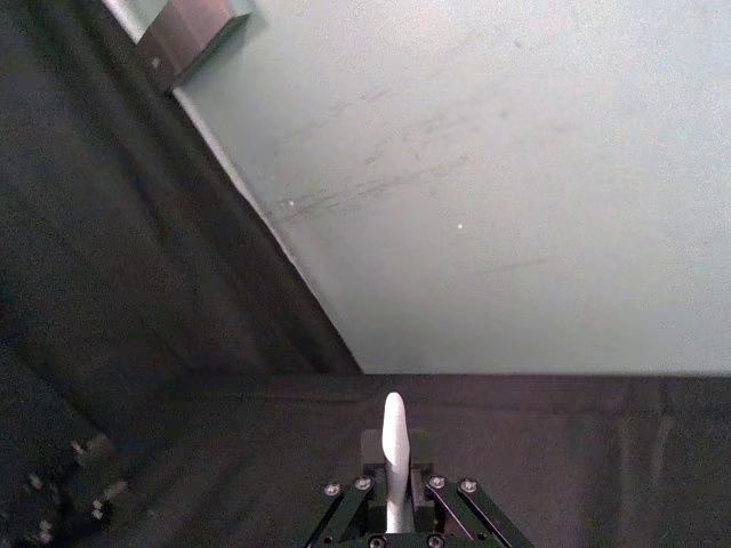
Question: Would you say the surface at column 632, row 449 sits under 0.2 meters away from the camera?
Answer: No.

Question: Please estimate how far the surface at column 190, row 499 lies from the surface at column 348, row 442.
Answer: 21.5 centimeters.

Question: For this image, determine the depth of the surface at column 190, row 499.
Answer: 52.2 centimeters.

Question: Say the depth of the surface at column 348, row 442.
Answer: 46.8 centimeters.

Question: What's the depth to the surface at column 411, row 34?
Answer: 59.7 centimeters.

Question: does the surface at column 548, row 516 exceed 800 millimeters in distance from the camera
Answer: No.

